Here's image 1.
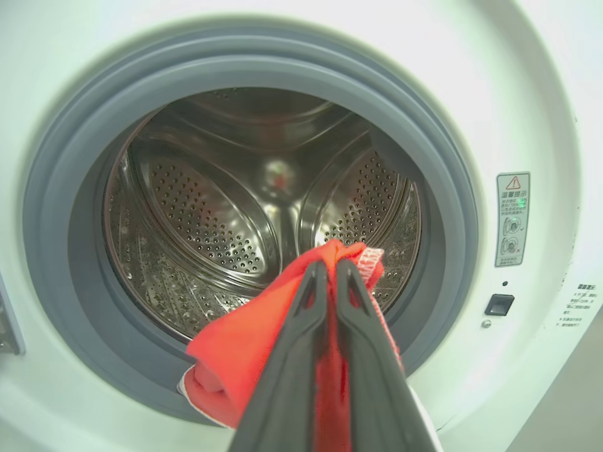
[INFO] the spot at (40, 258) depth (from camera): 0.208 metres
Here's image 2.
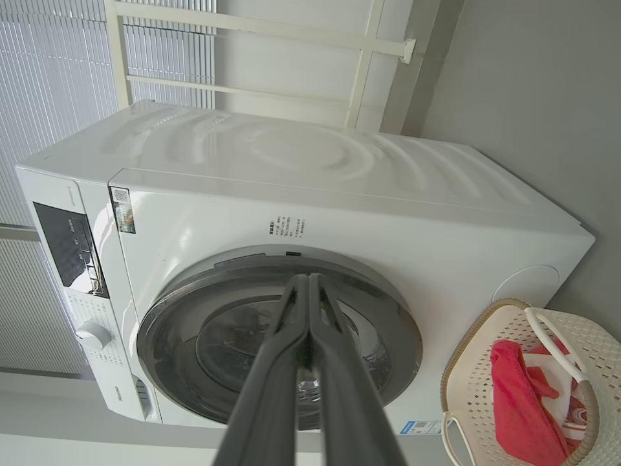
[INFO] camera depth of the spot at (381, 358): 0.544 metres
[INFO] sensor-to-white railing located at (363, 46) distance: 1.047 metres
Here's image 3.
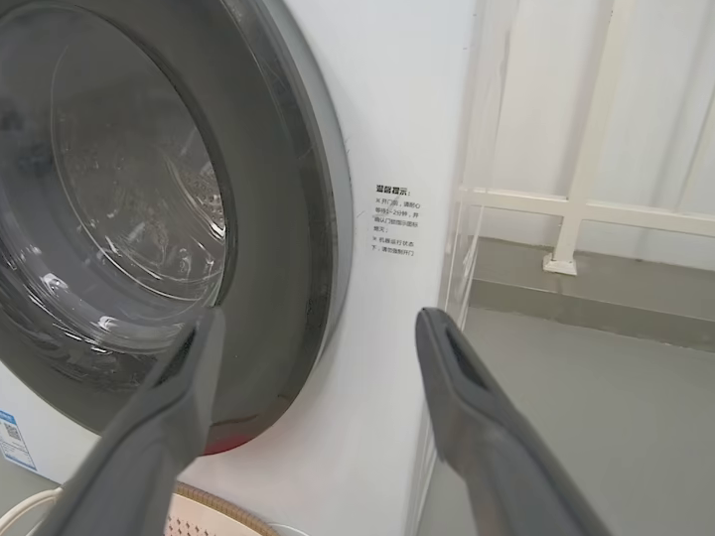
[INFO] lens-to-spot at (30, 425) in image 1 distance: 0.262 metres
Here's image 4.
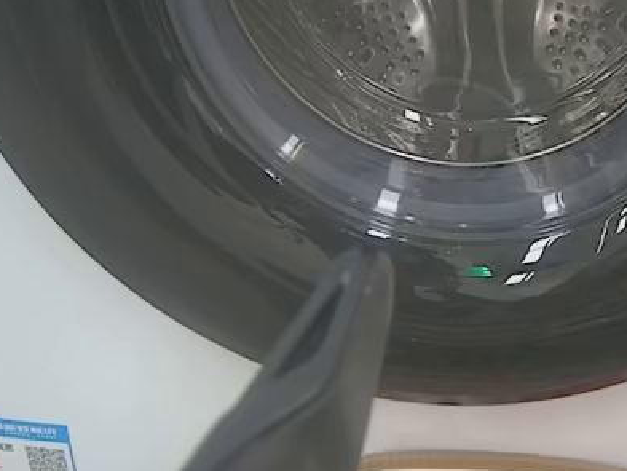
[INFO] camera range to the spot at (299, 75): 0.458 metres
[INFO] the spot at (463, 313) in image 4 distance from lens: 0.440 metres
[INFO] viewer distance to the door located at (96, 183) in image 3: 0.467 metres
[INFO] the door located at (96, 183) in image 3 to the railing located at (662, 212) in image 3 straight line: 1.095 metres
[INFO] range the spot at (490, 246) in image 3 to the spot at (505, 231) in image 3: 0.053 metres
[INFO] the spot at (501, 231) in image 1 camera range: 0.224 metres
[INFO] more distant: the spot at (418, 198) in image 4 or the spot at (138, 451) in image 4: the spot at (138, 451) in image 4
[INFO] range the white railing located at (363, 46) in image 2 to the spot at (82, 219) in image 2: 0.999 metres
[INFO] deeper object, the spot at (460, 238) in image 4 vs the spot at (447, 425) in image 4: the spot at (447, 425) in image 4
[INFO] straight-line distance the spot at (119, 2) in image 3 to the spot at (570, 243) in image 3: 1.042 metres
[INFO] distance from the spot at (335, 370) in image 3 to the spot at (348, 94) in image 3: 0.209 metres
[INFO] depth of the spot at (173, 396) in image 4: 0.558 metres
